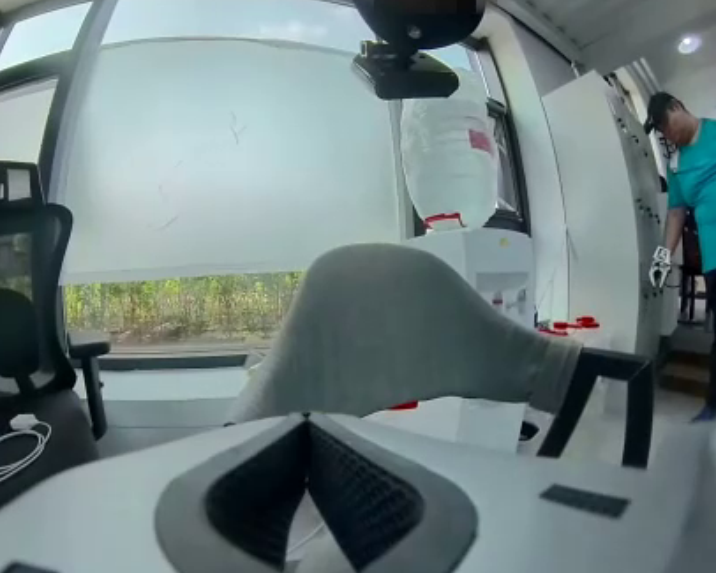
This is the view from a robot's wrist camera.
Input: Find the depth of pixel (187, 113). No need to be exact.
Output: Pixel (187, 113) sits about 88 cm away.
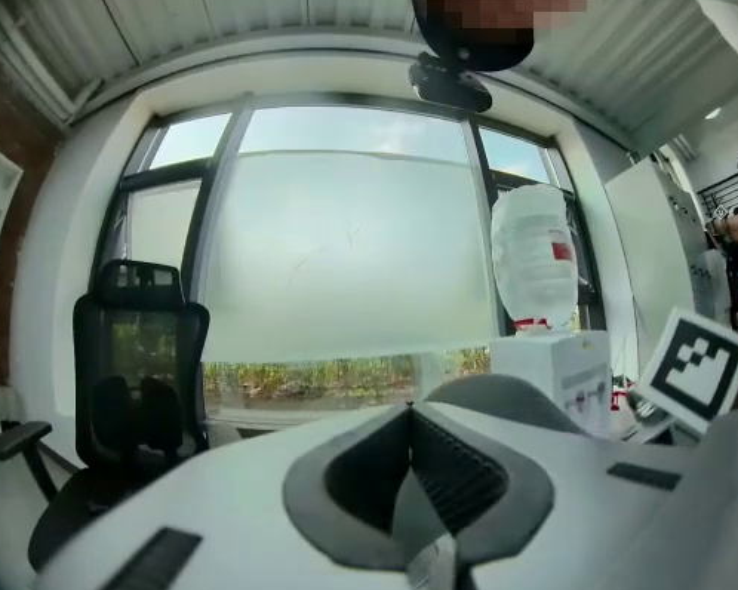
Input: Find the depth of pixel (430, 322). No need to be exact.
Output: Pixel (430, 322) sits about 109 cm away.
